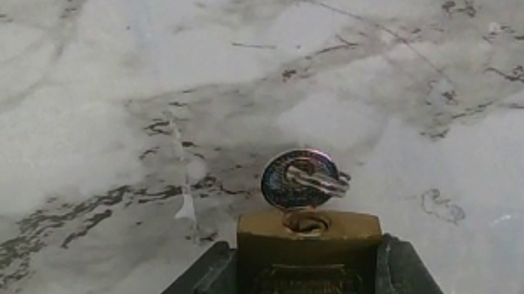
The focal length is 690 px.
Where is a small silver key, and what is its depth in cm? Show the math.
Position in the image: (302, 179)
Edge pixels: (262, 184), (342, 173)
Span in the image = √((342 - 262)² + (184 - 173)²) = 81 px
Physical span ≈ 1.9 cm
Distance from the camera = focal length · physical span / span in the image = 690 · 1.9 / 81 = 16.2 cm
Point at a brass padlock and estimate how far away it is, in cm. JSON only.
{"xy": [305, 259], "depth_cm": 13.9}
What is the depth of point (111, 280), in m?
0.16
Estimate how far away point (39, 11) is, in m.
0.14
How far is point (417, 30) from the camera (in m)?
0.16
